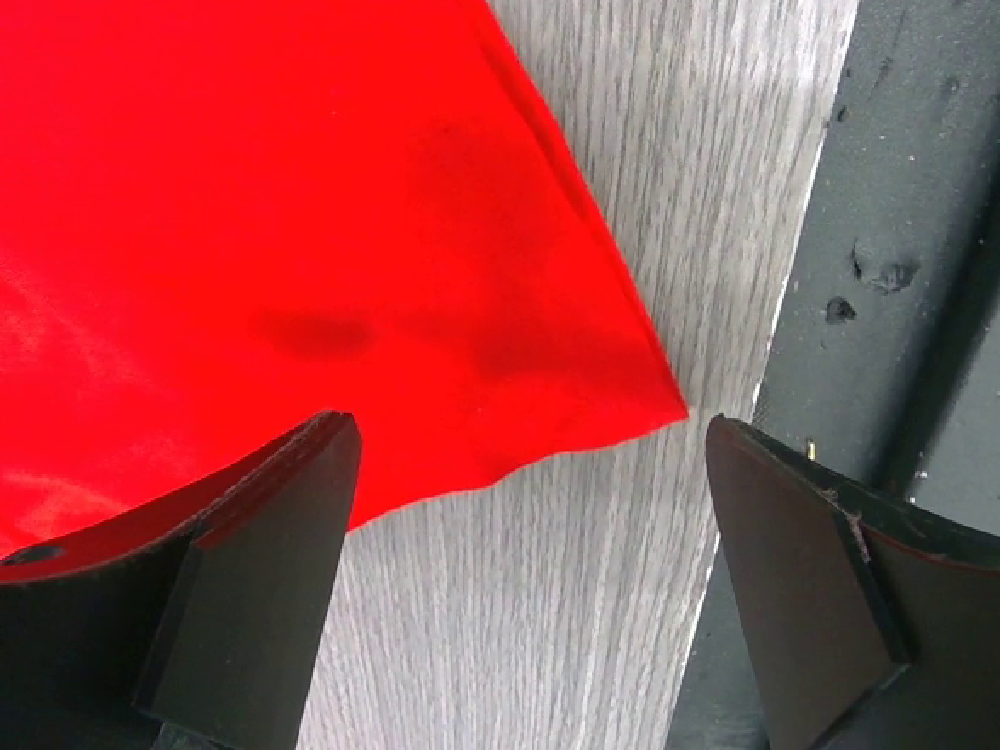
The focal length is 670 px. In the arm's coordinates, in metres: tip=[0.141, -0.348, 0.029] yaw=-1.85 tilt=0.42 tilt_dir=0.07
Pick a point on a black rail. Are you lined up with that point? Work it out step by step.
Black rail: pixel (953, 276)
Where the gripper would land: (540, 393)
Error right in the image ≈ 0.092 m
Error up in the image ≈ 0.030 m
Image right, in the arm's axes = (cos(yaw), sin(yaw)) = (cos(-1.85), sin(-1.85)) = (-0.276, -0.961)
Image up, in the arm's axes = (-sin(yaw), cos(yaw)) = (0.961, -0.276)
Move = error right * image right + error up * image up = 0.092 * (-0.276, -0.961) + 0.030 * (0.961, -0.276) = (0.003, -0.097) m
New position = tip + move = (0.141, -0.348) + (0.003, -0.097) = (0.144, -0.445) m
Length of the move = sqrt(0.003^2 + (-0.097)^2) = 0.097 m
Lined up (within 0.02 m)? 0.097 >= 0.02, so no
